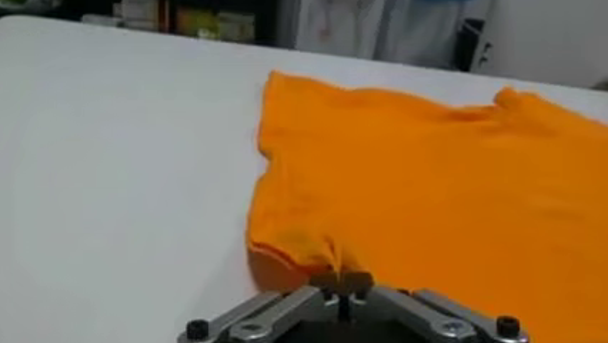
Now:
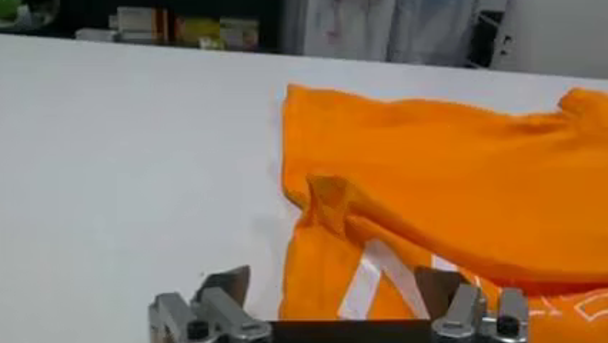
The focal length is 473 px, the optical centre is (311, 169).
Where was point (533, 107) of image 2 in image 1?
[472, 101]
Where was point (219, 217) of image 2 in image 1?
[209, 162]
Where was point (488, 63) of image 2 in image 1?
[468, 68]
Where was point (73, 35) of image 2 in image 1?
[80, 19]
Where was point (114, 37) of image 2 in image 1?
[118, 24]
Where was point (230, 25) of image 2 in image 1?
[229, 19]
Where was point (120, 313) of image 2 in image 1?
[139, 213]
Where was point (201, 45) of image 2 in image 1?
[200, 35]
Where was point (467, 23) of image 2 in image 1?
[452, 30]
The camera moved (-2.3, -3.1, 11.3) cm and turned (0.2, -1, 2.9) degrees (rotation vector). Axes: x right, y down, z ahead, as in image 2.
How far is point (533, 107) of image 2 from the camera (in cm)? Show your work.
Match in image 1: (472, 101)
Lens distortion: small
With the camera's turn undone = (472, 101) rotated by (-0.2, 1, -2.9) degrees = (478, 94)
Shift in x = 478 - 533 = -55 px
Pixels from centre = 478 - 311 = 167 px
Depth = (focal length * move right - pixels from centre * move ahead) / shift = (473 * (-2.3) - 167 * 11.3) / (-55) = (-1087.9 - 1887.1) / (-55) = -2975 / (-55) = 54.1 cm
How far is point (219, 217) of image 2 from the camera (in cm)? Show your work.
Match in image 1: (209, 162)
Lens distortion: small
With the camera's turn undone = (209, 162) rotated by (-0.2, 1, -2.9) degrees = (217, 169)
Shift in y = 169 - 217 = -48 px
Pixels from centre = 169 - 169 = 0 px
Depth = (focal length * move down - pixels from centre * move ahead) / shift = (473 * (-3.1) - 0 * 11.3) / (-48) = (-1466.3 - 0) / (-48) = -1466.3 / (-48) = 30.5 cm
